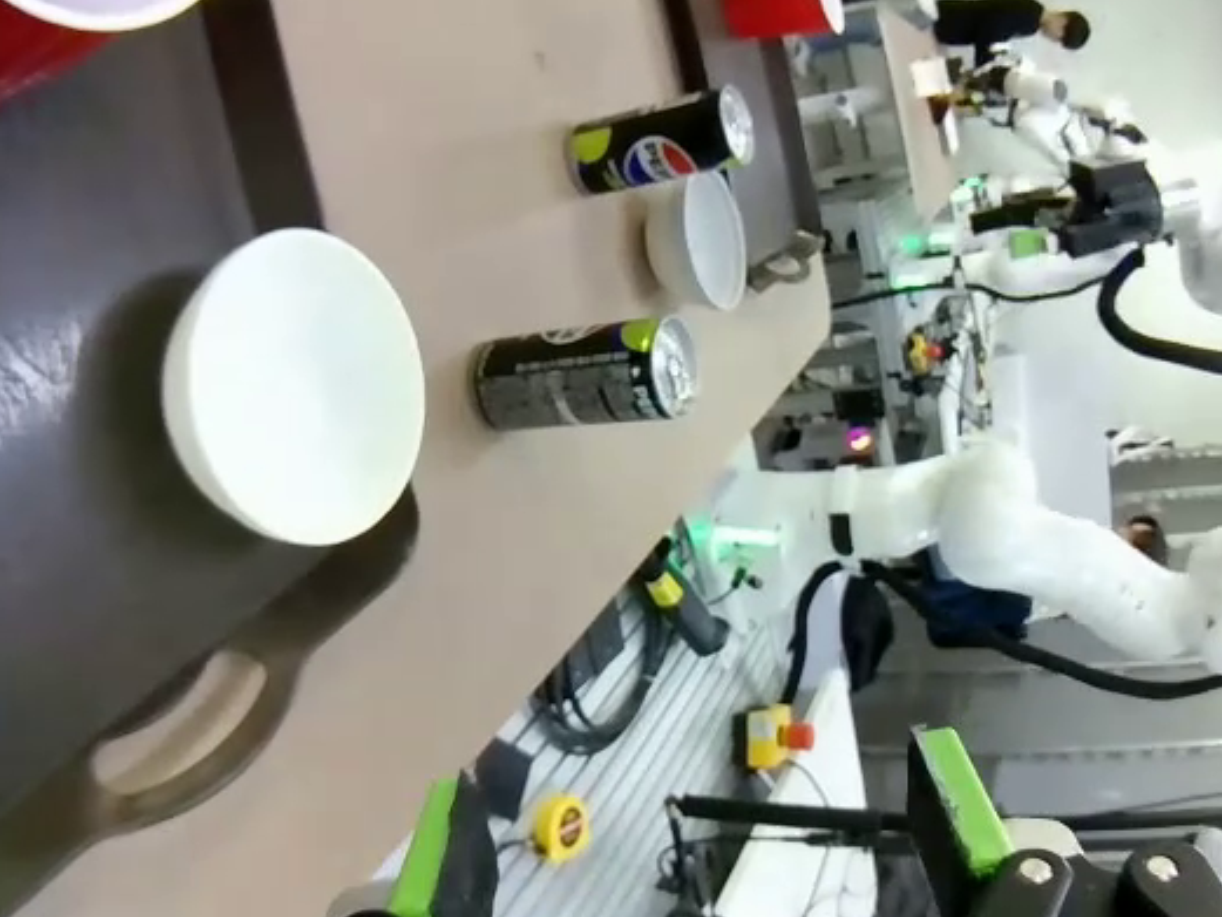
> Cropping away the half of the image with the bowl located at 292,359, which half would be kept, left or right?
right
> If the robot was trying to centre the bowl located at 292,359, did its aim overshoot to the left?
no
